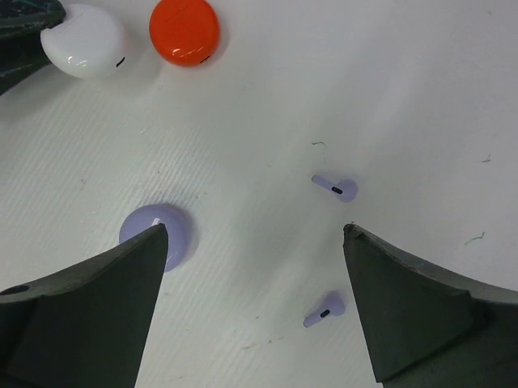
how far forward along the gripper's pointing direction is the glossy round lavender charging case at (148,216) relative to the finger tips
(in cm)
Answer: about 4.6 centimeters
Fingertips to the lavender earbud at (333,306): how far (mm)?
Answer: about 117 millimeters
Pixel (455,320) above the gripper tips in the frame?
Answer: no
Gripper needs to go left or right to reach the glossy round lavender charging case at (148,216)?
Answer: left
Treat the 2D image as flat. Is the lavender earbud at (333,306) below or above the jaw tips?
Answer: below
